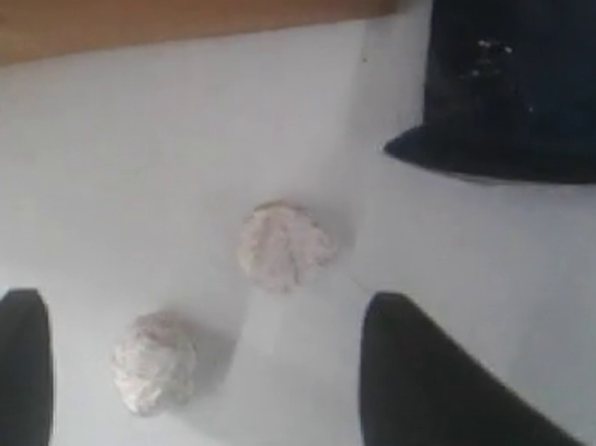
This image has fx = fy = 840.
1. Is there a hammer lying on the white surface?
No, there isn't.
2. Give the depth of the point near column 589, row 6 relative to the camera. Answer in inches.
6.1
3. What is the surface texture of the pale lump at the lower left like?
It looks rough and crumpled, with an uneven, bumpy surface.
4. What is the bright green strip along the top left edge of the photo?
The strip at the top left is brown rather than green, and it looks like the edge of something cardboard or wooden.
